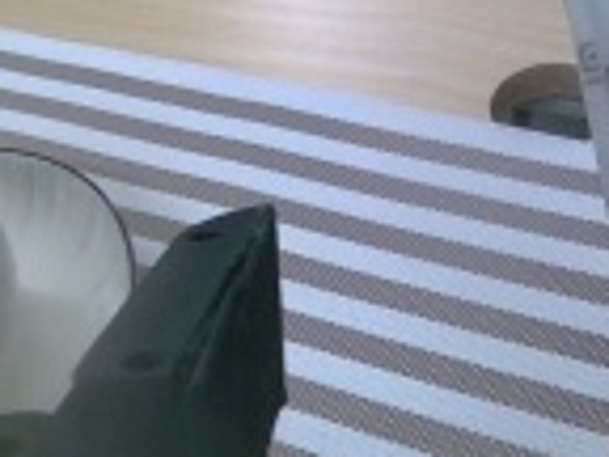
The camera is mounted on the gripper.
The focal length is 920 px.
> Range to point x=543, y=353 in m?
~0.288 m
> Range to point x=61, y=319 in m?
~0.338 m
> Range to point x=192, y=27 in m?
~0.443 m
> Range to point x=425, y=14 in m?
~0.412 m
